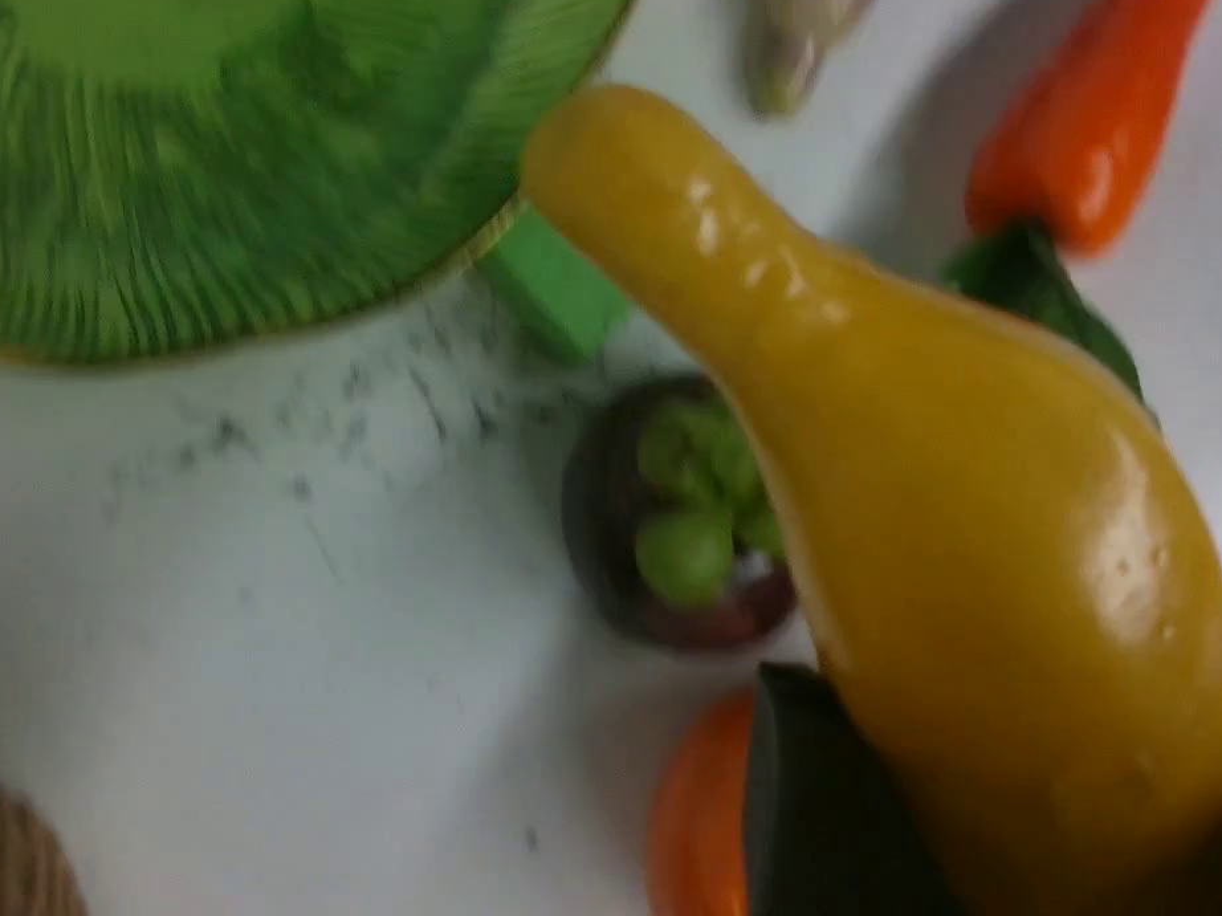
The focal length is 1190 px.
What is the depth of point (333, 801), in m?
0.302
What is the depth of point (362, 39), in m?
0.294
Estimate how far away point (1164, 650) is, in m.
0.083
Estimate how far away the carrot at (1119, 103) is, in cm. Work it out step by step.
Physical span: about 3.4 cm
Endpoints: (1037, 74), (1168, 121)
Span in the image = sqrt((1168 - 1037)^2 + (121 - 74)^2) = 139 px
Depth = focal length * physical span / span in the image = 1190 * 3.4 / 139 = 29.1 cm
